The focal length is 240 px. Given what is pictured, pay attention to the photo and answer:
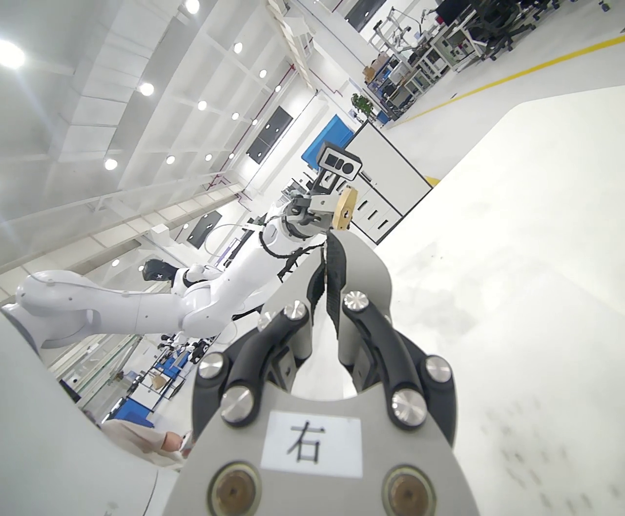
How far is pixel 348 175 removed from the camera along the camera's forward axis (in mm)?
363

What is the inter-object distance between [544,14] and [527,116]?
4.647 meters

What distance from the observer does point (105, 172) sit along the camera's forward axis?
3.625m

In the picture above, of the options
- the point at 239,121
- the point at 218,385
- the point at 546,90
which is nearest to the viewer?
the point at 218,385

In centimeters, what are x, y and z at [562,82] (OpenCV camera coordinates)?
(181.6, -122.2, 159.1)

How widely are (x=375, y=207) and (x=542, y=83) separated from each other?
1.717m

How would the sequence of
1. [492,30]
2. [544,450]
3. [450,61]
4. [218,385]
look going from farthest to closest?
[450,61], [492,30], [544,450], [218,385]

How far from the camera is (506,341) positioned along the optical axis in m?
0.220

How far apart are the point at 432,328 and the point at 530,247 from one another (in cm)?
14.7

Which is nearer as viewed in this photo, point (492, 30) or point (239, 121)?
point (492, 30)

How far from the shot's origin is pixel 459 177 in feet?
1.596

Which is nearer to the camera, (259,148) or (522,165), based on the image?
(522,165)

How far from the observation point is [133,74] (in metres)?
2.934

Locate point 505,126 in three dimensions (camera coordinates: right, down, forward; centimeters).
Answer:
(37.4, -23.9, 45.6)

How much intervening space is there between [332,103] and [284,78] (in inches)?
54.23

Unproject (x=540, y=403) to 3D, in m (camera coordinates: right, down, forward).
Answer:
(0.171, 0.123, 0.167)

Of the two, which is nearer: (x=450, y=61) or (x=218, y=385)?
(x=218, y=385)

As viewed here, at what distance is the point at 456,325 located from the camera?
0.914 ft

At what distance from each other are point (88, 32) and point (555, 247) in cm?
408.0

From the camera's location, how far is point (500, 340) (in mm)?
226

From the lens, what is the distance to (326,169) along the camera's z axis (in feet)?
1.161

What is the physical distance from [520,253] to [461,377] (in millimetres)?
158

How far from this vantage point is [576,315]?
7.22 inches
